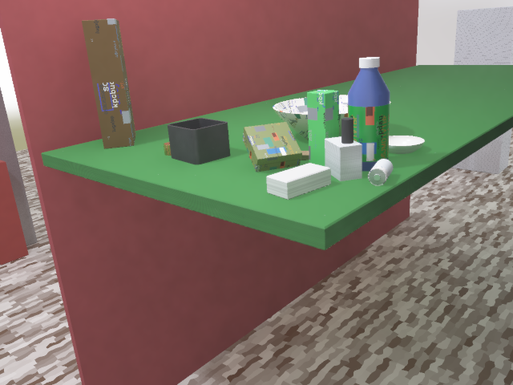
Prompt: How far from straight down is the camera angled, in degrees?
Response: 71

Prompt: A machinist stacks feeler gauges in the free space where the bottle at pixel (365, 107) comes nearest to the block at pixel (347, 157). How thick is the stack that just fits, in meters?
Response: 0.006

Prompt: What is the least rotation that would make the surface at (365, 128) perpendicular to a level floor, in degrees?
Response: 0

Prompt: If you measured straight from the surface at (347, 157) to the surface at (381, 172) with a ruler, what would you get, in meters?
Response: 0.057

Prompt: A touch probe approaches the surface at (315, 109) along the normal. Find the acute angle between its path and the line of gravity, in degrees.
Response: 90

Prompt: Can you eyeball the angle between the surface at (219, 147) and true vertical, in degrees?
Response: 0

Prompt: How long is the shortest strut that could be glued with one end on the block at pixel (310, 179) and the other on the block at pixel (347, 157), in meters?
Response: 0.020

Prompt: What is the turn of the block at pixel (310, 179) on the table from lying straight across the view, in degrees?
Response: 39

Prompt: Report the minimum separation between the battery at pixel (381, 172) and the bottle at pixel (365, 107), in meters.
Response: 0.020

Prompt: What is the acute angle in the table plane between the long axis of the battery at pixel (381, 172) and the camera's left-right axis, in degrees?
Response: 65

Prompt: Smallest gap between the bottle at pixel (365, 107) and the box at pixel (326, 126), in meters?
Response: 0.014

